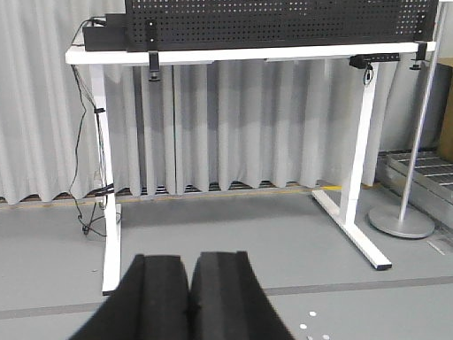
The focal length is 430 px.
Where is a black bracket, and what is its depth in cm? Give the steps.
Position in the image: (151, 23)
Edges: (150, 19), (155, 80)
Size in pixels = sqrt((155 - 150)**2 + (80 - 19)**2) = 61 px
Real size ~ 17.3 cm
Distance = focal length * real size / size in pixels = 430 * 17.3 / 61 = 122.0 cm
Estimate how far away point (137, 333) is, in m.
0.087
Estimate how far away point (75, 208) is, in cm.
213.0
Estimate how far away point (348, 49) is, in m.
1.360
